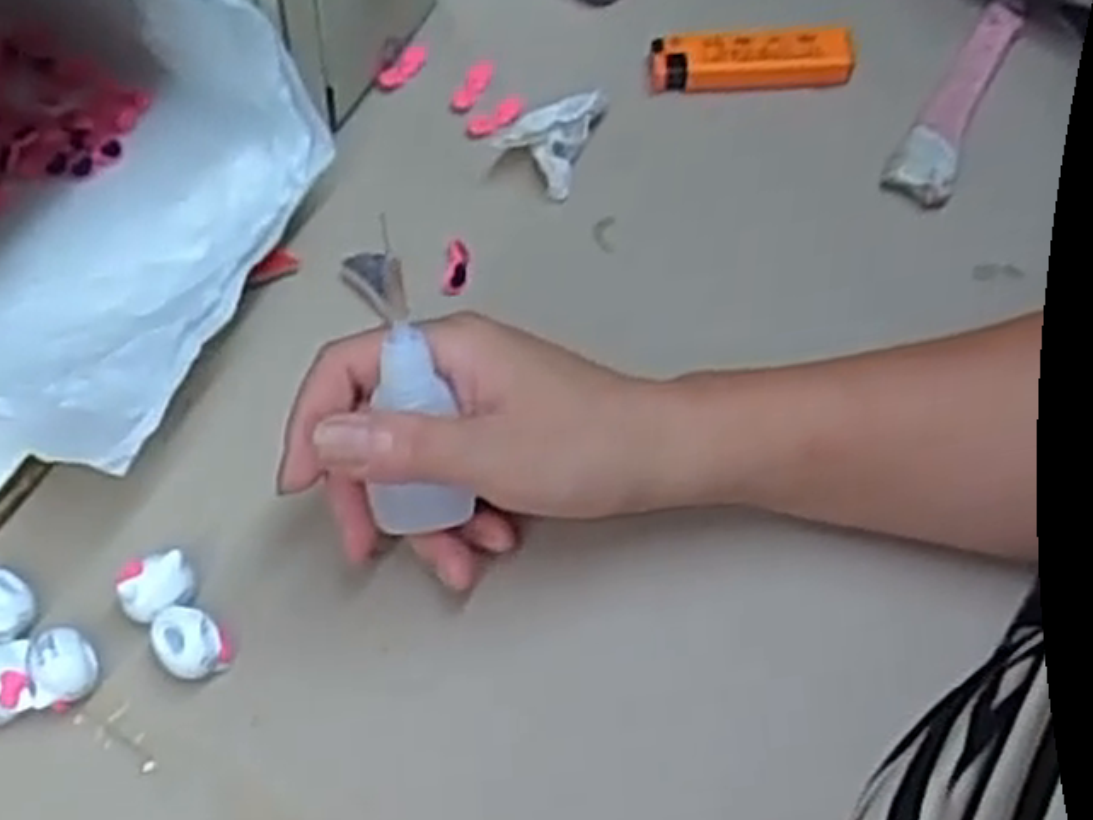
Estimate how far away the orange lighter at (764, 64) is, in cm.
57.1
